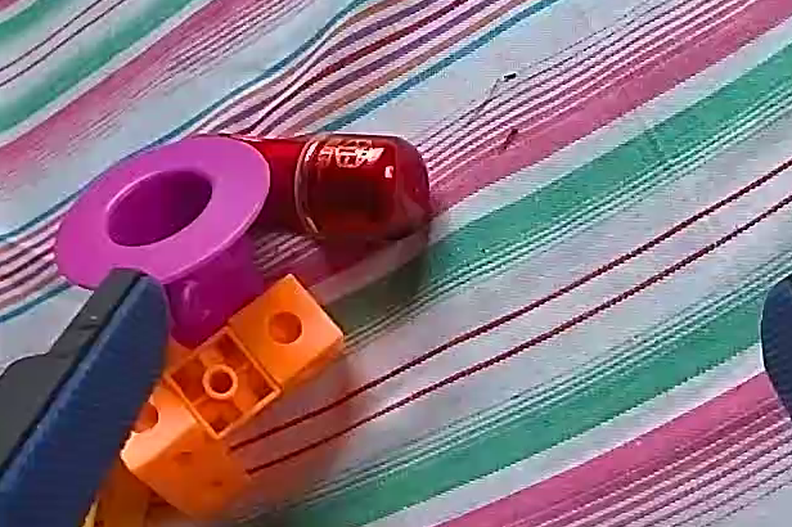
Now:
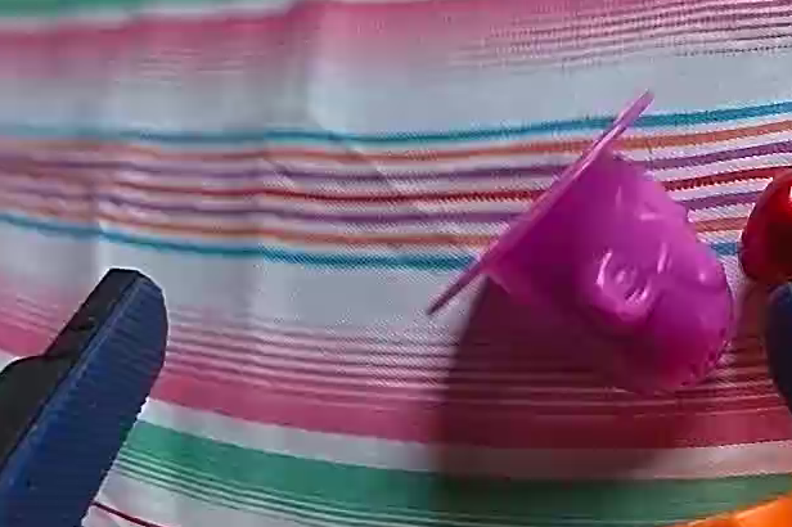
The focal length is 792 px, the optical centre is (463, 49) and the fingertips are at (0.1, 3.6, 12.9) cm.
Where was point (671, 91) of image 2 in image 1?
[159, 124]
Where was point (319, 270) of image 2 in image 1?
[7, 322]
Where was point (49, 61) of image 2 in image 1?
out of view
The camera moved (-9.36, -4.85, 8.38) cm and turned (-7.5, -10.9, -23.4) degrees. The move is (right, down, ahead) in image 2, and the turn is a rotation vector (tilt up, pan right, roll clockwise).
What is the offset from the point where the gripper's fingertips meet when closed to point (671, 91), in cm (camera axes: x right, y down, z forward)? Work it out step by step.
Match in image 1: (159, 124)
Lens distortion: too large to triangulate
Depth by eye ~ 17.0 cm
Right of the camera = (x - centre x) * depth / focal length = (671 - 463) * 17.0 / 792 = 4.5 cm
Down from the camera = (y - centre y) * depth / focal length = (91 - 49) * 17.0 / 792 = 0.9 cm
From the fingertips = (right, down, depth) - fingertips = (4.5, 0.9, 17.0) - (0.1, 3.6, 12.9) = (4.4, -2.7, 4.1) cm
Between the fingers? no
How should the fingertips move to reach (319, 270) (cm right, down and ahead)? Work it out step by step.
Match in image 1: (7, 322)
Lens distortion: large, but it mostly cancels out here
With the camera's turn undone = (7, 322) rotated by (7.5, 10.9, 23.4) degrees = (152, 43)
Parallax in y = 43 - 270 = -227 px
Pixels from centre = 43 - 49 = -6 px
Depth = (focal length * move down - pixels from centre * move ahead) / parallax = (792 * (-4.85) - (-6) * 8.38) / (-227) = (-3841.2 - (-50.28)) / (-227) = -3790.92 / (-227) = 16.7 cm
Right of the camera ~ -3.2 cm
Down from the camera ~ 4.9 cm
From the fingertips = (right, down, depth) - fingertips = (-3.2, 4.9, 16.7) - (0.1, 3.6, 12.9) = (-3.3, 1.3, 3.8) cm
Between the fingers? no
